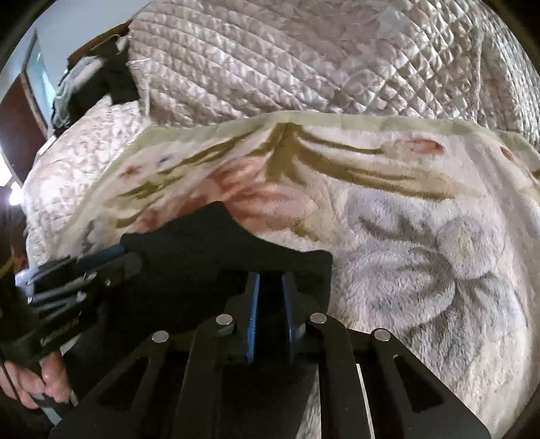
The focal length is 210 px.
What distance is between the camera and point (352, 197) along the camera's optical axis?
177mm

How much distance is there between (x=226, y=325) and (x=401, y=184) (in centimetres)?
19.5

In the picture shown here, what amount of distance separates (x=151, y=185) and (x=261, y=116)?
22.9 cm

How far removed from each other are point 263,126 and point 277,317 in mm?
284

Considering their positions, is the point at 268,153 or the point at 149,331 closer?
the point at 149,331

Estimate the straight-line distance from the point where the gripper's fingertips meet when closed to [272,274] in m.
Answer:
0.006

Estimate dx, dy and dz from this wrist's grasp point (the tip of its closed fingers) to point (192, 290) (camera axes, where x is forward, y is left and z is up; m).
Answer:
(0.007, 0.056, -0.010)

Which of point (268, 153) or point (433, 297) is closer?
point (433, 297)

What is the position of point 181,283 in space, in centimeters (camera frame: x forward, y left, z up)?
(14.0, 6.5, -4.2)

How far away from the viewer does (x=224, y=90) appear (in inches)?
14.34

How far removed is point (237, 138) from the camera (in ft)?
1.036

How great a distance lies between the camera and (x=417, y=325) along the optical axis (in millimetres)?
92

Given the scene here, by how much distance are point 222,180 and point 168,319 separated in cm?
15.3

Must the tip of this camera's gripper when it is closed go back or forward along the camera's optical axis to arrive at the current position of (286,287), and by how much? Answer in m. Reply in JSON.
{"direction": "back", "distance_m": 0.027}

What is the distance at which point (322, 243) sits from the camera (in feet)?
0.505

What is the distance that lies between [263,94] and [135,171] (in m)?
0.291

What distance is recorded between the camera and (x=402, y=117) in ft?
0.852

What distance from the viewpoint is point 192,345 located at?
6.1 cm

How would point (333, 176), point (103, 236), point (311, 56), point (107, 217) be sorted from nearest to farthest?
point (333, 176), point (103, 236), point (107, 217), point (311, 56)

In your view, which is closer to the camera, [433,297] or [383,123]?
[433,297]

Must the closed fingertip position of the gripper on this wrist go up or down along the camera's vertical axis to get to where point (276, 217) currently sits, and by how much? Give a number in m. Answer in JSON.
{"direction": "up", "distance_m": 0.044}

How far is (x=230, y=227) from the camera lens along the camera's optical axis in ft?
0.529

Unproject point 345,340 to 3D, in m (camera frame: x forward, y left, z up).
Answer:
(0.063, -0.028, -0.042)

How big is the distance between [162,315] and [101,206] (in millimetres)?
282

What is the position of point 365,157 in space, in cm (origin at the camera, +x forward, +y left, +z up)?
(21.6, -11.4, 8.0)

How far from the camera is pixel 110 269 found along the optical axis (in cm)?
11.8

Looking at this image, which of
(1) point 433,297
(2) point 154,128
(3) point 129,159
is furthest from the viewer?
(2) point 154,128
